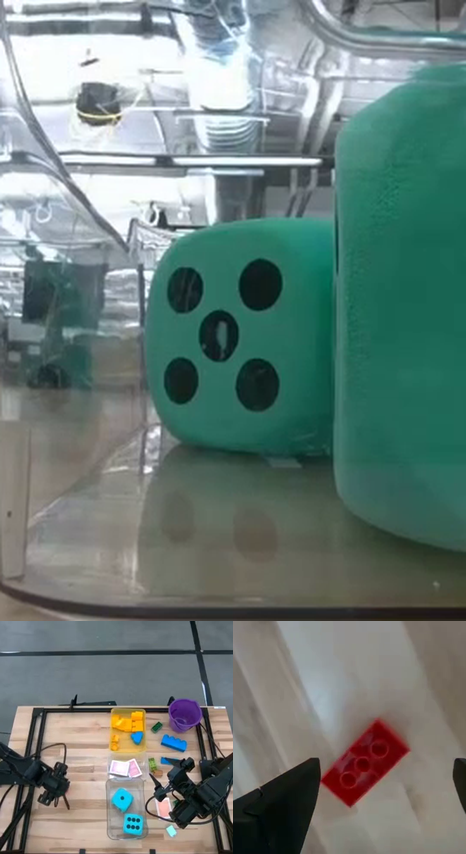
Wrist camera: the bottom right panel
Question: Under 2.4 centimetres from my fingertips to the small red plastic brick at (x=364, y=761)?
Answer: no

